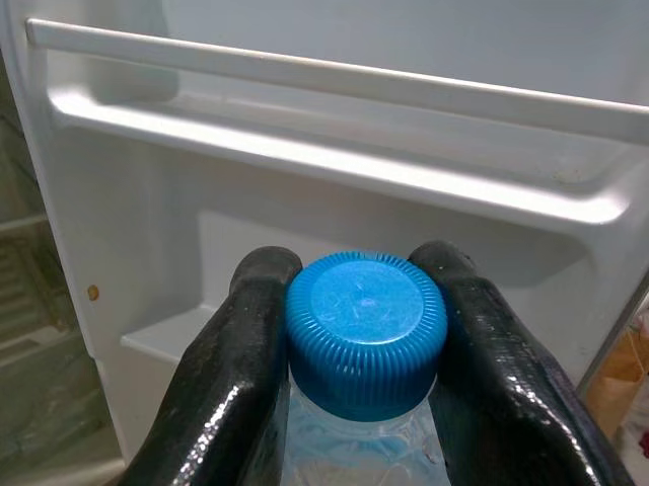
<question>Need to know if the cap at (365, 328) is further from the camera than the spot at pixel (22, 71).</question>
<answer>No</answer>
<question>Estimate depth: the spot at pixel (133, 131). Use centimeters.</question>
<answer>25.9 cm</answer>
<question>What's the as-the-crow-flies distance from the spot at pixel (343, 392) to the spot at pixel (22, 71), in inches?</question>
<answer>10.7 in</answer>
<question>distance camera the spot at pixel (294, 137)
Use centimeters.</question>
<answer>24.2 cm</answer>
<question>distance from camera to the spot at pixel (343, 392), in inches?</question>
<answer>2.7 in</answer>
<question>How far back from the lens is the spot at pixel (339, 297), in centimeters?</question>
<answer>7.5 cm</answer>
